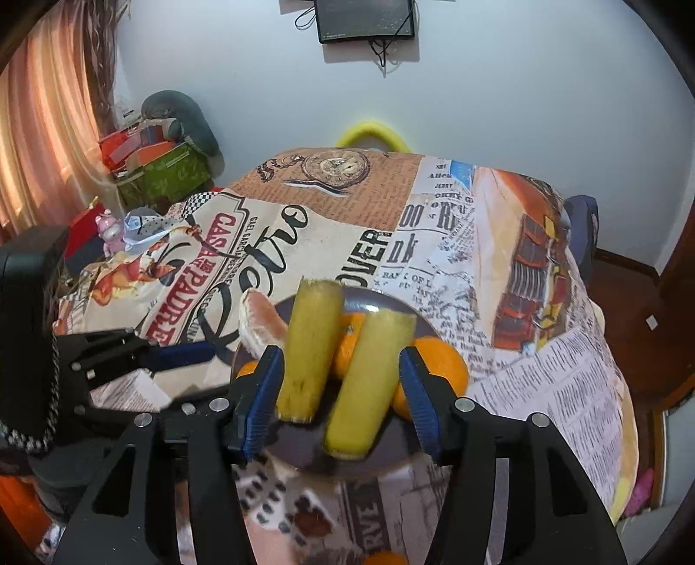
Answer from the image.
<question>camera to the point at (187, 91) distance pls
In cm, please. Round it.</question>
<answer>The photo places the point at (187, 91) at a depth of 106 centimeters.</answer>
<question>The point at (332, 437) vs the point at (281, 113): is the first one farther from the camera?</question>
<answer>no</answer>
<question>Find the distance between the point at (535, 125) and the camera. In cm, please. Round it.</question>
<answer>The z-distance from the camera to the point at (535, 125) is 77 centimeters.</answer>
